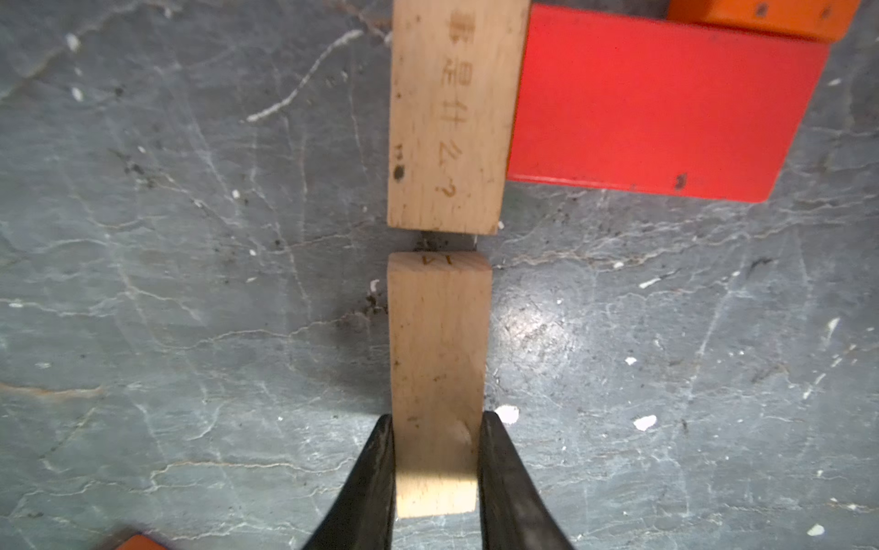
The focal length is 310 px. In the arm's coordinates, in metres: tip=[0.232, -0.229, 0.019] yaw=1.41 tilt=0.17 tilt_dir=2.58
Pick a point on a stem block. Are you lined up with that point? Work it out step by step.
Stem block: at (447, 118)
Spot straight below the gripper: (438, 437)
Offset right in the picture: about 0.002 m
Offset up in the picture: about 0.084 m
Picture right, in the arm's axes = (cos(yaw), sin(yaw)) = (cos(1.41), sin(1.41)) = (0.160, 0.987)
Picture up, in the arm's axes = (-sin(yaw), cos(yaw)) = (-0.987, 0.160)
Move = offset right * picture right + offset up * picture up = 0.002 * (0.160, 0.987) + 0.084 * (-0.987, 0.160) = (-0.083, 0.015) m
New position = tip + move = (0.232, -0.229) + (-0.083, 0.015) = (0.149, -0.214) m
Length of the move = sqrt((-0.083)^2 + 0.015^2) = 0.084 m
Lined up (within 0.02 m)? 0.084 >= 0.02, so no
